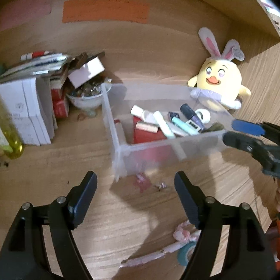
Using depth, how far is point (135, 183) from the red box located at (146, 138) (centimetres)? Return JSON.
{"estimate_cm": 7.7}
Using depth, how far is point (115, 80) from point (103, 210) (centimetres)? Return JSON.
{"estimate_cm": 31.7}
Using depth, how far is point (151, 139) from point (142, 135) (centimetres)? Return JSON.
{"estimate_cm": 1.7}
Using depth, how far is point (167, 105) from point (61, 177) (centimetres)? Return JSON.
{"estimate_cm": 27.9}
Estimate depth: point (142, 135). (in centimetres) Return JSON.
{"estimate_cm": 22.4}
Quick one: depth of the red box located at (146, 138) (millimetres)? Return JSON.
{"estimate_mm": 221}
